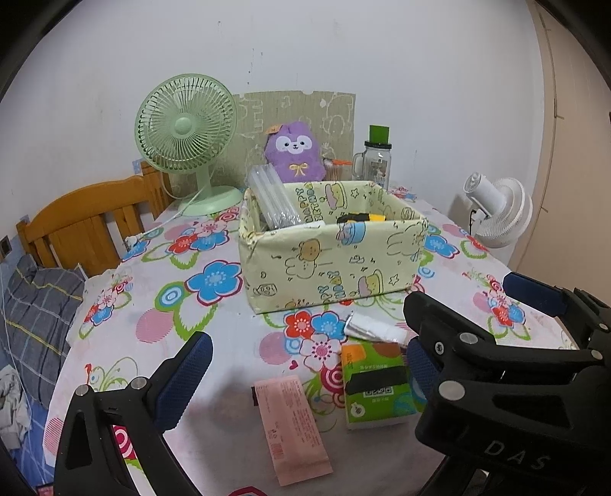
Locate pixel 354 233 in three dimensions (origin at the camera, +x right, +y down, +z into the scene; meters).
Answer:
(0.042, -0.030, 0.210)

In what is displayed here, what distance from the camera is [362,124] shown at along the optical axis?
0.592 m

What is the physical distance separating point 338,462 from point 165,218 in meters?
0.581

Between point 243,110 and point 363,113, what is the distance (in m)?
0.347

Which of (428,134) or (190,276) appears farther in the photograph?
(428,134)

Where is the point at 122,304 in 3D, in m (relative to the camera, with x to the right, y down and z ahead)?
(-0.263, 0.053, 0.254)

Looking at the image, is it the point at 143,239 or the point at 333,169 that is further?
the point at 333,169

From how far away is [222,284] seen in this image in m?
0.293

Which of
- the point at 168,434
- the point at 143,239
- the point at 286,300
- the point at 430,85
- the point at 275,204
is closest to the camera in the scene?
the point at 168,434

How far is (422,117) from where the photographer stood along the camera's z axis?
1.933ft

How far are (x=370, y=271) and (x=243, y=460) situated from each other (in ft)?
0.701

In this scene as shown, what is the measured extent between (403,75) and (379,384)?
80.2 centimetres

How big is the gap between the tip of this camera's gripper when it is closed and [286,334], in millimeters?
106

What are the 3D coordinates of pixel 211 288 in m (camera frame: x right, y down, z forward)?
(-0.126, 0.028, 0.287)

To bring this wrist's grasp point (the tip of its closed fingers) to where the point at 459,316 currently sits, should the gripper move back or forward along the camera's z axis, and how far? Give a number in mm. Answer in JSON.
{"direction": "back", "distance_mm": 53}

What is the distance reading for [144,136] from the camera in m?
0.329

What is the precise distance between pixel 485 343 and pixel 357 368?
0.126m

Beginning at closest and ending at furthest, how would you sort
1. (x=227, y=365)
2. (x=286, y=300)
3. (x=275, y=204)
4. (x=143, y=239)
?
1. (x=227, y=365)
2. (x=286, y=300)
3. (x=275, y=204)
4. (x=143, y=239)

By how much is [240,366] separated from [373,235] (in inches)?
6.90

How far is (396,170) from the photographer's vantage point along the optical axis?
2.263 ft

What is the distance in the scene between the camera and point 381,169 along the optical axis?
544 millimetres

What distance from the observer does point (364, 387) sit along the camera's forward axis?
0.512 feet

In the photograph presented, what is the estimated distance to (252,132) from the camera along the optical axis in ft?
1.849

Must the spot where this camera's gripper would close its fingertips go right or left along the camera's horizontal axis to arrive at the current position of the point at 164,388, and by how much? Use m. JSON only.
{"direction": "left", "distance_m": 0.051}

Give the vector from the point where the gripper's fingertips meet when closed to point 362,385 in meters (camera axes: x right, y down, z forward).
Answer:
(0.041, 0.054, 0.026)

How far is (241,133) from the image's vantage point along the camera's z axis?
1.834 ft

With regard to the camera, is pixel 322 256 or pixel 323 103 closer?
pixel 322 256
